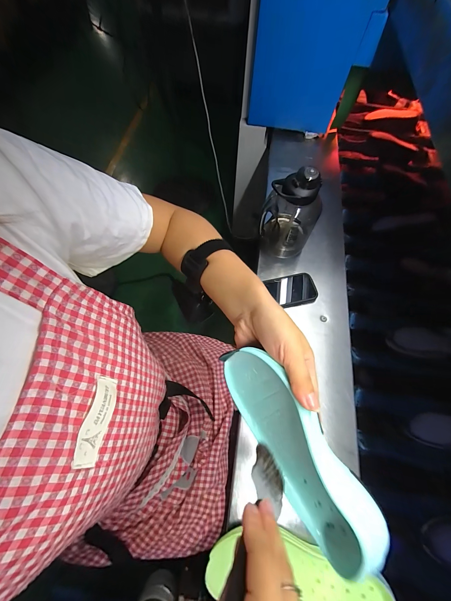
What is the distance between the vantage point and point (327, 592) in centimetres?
38.5

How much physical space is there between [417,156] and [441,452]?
3.246 feet

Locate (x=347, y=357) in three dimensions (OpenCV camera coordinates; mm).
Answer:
(276, 130, 558)

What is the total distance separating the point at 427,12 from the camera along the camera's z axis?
18.48 inches

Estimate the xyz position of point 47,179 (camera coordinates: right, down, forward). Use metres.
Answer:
(-0.126, -0.086, 0.176)

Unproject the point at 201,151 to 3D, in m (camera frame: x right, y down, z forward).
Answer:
(-0.142, -0.867, 1.439)

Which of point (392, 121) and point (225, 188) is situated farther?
point (225, 188)

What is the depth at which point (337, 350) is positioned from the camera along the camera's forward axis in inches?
22.36

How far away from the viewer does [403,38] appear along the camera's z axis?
1.792 ft

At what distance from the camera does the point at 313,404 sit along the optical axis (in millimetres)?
208

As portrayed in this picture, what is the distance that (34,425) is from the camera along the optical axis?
16.3cm

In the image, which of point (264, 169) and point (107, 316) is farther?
point (264, 169)

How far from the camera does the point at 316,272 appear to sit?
66.0 centimetres

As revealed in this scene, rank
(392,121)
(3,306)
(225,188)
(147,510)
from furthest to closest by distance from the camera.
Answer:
(225,188) → (392,121) → (147,510) → (3,306)

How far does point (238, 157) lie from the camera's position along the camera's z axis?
3.634 ft

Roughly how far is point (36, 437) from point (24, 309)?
8.6cm

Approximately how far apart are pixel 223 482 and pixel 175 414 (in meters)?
0.189

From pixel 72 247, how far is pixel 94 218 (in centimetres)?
3.4

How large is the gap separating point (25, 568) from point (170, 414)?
25.0 centimetres

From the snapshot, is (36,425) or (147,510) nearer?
(36,425)

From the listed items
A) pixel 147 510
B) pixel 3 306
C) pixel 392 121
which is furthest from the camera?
pixel 392 121

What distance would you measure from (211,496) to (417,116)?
4.792 ft

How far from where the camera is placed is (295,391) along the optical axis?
0.213m
